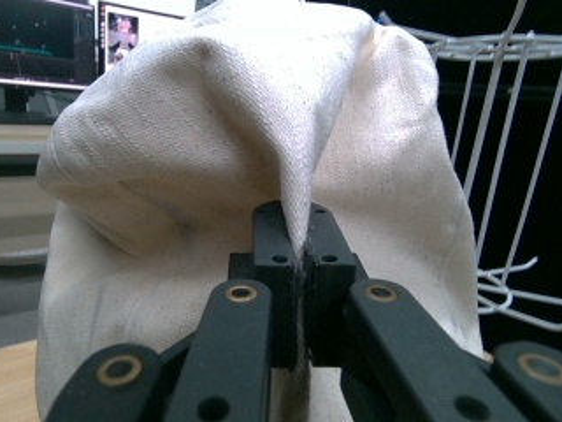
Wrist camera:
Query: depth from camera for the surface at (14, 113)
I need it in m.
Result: about 1.449 m
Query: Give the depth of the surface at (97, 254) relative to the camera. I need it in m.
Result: about 0.152 m
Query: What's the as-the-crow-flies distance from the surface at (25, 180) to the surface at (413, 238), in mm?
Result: about 1404 mm
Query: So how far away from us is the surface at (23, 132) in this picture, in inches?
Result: about 48.4 in
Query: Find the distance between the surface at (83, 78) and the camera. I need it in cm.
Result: about 157.7 cm
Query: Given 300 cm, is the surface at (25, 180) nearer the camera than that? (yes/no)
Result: yes
